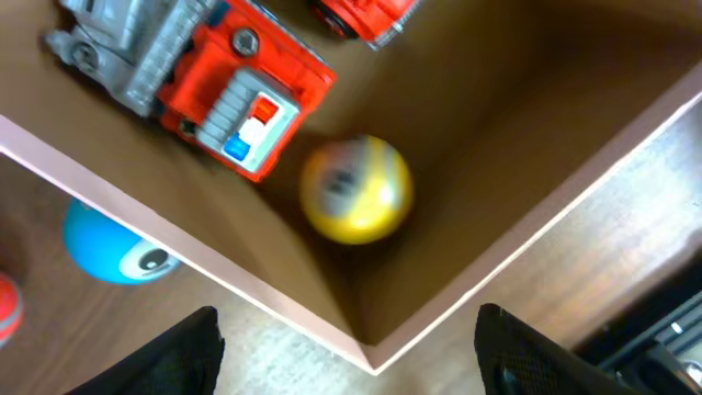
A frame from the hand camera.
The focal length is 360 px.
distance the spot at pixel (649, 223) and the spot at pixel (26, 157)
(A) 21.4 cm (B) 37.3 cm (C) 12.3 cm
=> (B)
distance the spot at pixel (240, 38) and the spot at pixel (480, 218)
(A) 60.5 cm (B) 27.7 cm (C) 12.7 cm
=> (C)
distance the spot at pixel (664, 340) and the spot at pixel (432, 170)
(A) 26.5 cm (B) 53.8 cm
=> (A)
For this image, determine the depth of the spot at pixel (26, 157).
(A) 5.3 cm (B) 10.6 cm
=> (B)
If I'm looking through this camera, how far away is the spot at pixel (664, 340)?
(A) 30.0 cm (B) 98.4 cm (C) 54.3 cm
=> (A)
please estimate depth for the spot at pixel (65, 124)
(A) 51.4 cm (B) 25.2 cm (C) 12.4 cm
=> (C)
